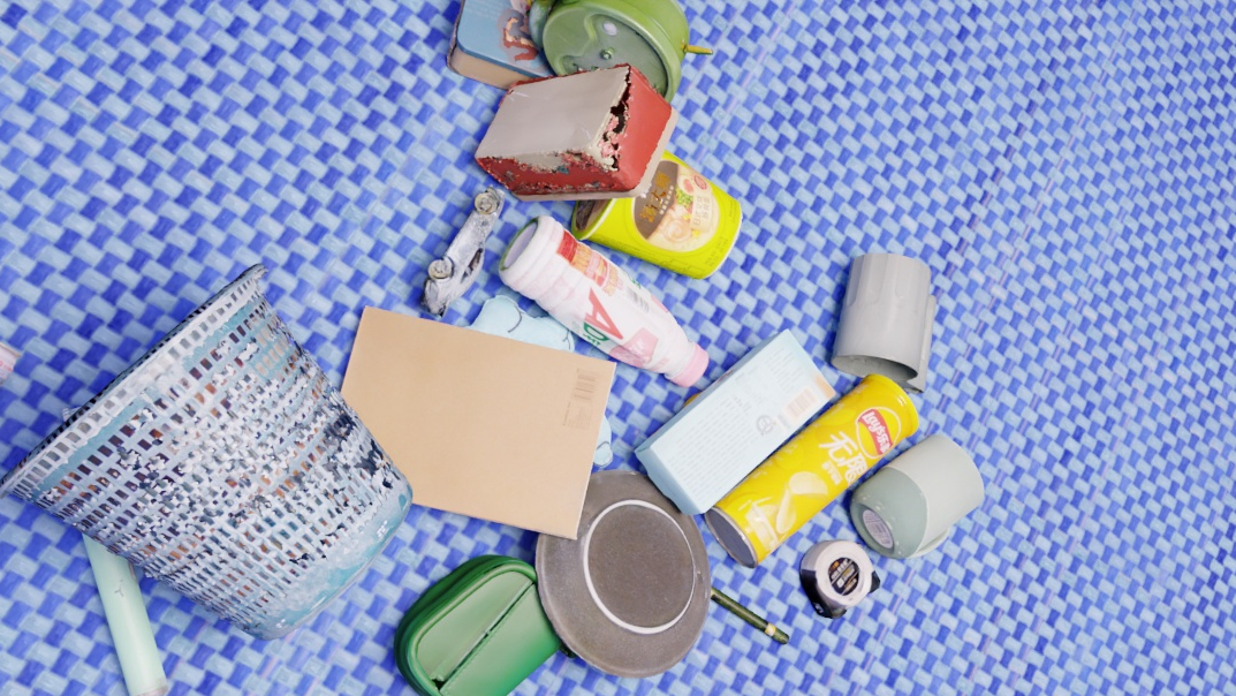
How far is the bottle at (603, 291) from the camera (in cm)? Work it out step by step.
Opposite edges: (512, 240), (700, 378)
Real size across the view ≈ 20.1 cm
Size in pixels = √((700 - 512)² + (378 - 240)²) = 233 px
Focal length ≈ 1060 px
Depth = focal length × real size / size in pixels = 1060 × 20.1 / 233 = 91.4 cm
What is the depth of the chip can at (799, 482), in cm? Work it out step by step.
Opposite edges: (721, 545), (905, 392)
Real size across the view ≈ 22.1 cm
Size in pixels = √((905 - 721)² + (545 - 392)²) = 239 px
Depth = focal length × real size / size in pixels = 1060 × 22.1 / 239 = 98.0 cm
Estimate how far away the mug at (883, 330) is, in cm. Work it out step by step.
Opposite edges: (889, 253), (863, 376)
Real size across the view ≈ 12.2 cm
Size in pixels = √((889 - 863)² + (376 - 253)²) = 126 px
Depth = focal length × real size / size in pixels = 1060 × 12.2 / 126 = 102.6 cm
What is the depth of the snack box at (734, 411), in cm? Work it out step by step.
Opposite edges: (659, 490), (810, 356)
Real size across the view ≈ 17.7 cm
Size in pixels = √((810 - 659)² + (490 - 356)²) = 202 px
Depth = focal length × real size / size in pixels = 1060 × 17.7 / 202 = 92.9 cm
